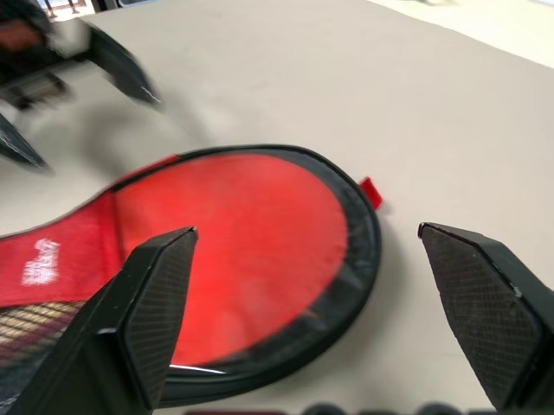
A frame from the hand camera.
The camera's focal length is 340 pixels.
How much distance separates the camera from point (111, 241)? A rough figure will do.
20 cm
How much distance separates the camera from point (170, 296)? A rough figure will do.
8 cm
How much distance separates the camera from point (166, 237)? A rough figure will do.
9 cm
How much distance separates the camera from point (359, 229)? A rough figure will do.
19 cm
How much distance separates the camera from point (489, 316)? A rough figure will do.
7 cm
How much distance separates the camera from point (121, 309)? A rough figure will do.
6 cm
